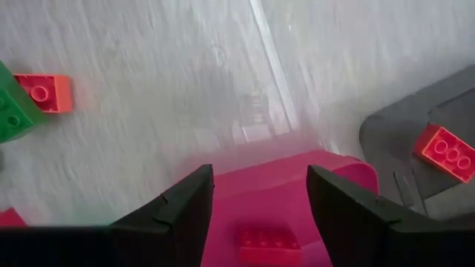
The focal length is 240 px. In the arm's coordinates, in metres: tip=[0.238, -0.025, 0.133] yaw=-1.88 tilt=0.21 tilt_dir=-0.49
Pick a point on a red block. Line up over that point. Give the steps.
Red block: at (271, 243)
Going straight down, the gripper lands at: (242, 130)
Gap right in the image ≈ 0.030 m
Gap up in the image ≈ -0.116 m
Image right, in the arm's axes = (cos(yaw), sin(yaw)) = (cos(-1.88), sin(-1.88)) = (-0.304, -0.953)
Image up, in the arm's axes = (-sin(yaw), cos(yaw)) = (0.953, -0.304)
Move = gap right × image right + gap up × image up = 0.030 × (-0.304, -0.953) + (-0.116) × (0.953, -0.304) = (-0.120, 0.007) m
Goal = tip + move = (0.238, -0.025) + (-0.120, 0.007) = (0.118, -0.018) m
Length of the move = √((-0.120)² + 0.007²) = 0.120 m
Lined up before the move (within 0.02 m)? 0.120 ≥ 0.02, so no
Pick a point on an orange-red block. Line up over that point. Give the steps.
Orange-red block: at (445, 151)
Going straight down, the gripper lands at: (242, 130)
Gap right in the image ≈ 0.206 m
Gap up in the image ≈ -0.019 m
Image right, in the arm's axes = (cos(yaw), sin(yaw)) = (cos(-1.88), sin(-1.88)) = (-0.304, -0.953)
Image up, in the arm's axes = (-sin(yaw), cos(yaw)) = (0.953, -0.304)
Move = gap right × image right + gap up × image up = 0.206 × (-0.304, -0.953) + (-0.019) × (0.953, -0.304) = (-0.081, -0.191) m
Goal = tip + move = (0.238, -0.025) + (-0.081, -0.191) = (0.157, -0.216) m
Length of the move = √((-0.081)² + (-0.191)²) = 0.207 m
Lined up before the move (within 0.02 m)? 0.207 ≥ 0.02, so no
